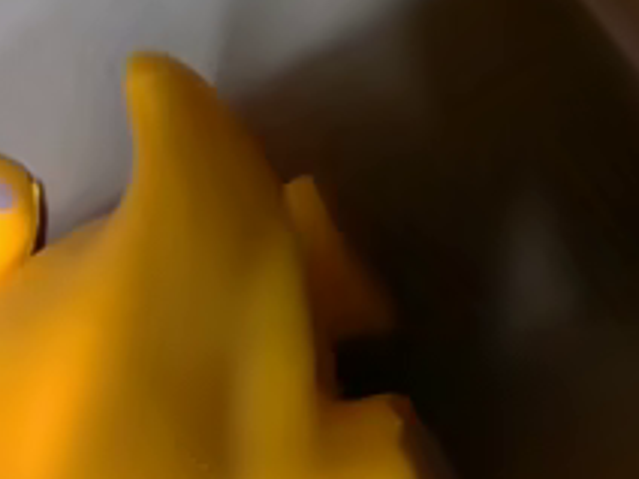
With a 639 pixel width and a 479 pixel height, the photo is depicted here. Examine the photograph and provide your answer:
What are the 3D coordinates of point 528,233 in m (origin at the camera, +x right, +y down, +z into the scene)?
(0.036, -0.001, 0.166)

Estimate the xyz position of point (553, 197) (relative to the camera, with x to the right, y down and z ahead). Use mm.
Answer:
(39, -7, 163)

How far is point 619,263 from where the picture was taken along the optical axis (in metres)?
0.165

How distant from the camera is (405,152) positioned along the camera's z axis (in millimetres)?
164

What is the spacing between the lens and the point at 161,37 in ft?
0.524

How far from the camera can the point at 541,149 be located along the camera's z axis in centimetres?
16.0

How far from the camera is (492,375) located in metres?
0.176

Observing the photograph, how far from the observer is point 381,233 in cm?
16.9

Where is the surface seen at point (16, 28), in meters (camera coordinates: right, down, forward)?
(-0.049, -0.034, 0.163)

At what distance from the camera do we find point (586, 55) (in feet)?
0.503

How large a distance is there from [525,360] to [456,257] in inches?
0.92

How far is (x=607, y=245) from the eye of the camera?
16.4 cm

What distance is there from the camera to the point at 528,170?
0.530 ft
